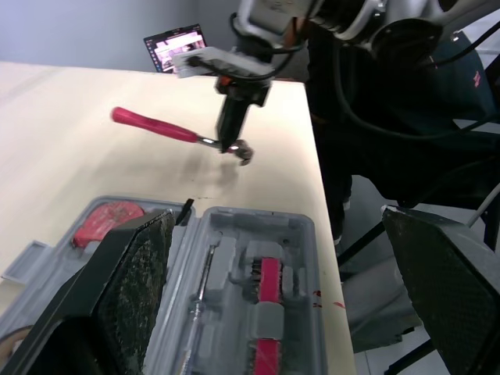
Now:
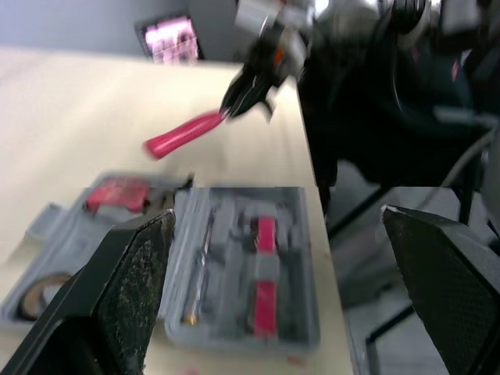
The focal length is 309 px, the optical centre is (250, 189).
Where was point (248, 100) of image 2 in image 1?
moved
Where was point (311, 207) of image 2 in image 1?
[321, 242]
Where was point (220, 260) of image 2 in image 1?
[217, 309]
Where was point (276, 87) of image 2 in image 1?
moved
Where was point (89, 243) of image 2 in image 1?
hidden
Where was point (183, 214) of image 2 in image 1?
[179, 252]
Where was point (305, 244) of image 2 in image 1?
[313, 291]
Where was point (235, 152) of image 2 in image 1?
[240, 177]
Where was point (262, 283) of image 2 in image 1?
[263, 340]
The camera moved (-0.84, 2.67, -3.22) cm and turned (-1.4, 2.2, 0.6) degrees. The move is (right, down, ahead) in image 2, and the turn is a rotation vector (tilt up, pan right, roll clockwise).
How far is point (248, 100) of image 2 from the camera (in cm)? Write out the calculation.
In image 1: it moved, so can't triangulate
Depth by eye ~ 33.6 cm
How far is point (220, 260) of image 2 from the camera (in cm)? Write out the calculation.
In image 1: (217, 309)
Lens distortion: small
Without the rotation = (217, 309) rotated by (1.4, -2.2, -0.6) degrees = (207, 301)
Disparity in y = 301 - 260 = 41 px
Pixels from centre = 301 - 189 = 112 px
Depth = (focal length * move down - pixels from centre * move ahead) / disparity = (309 * 2.67 - 112 * (-3.22)) / 41 = (825.03 - (-360.64)) / 41 = 1185.67 / 41 = 28.9 cm
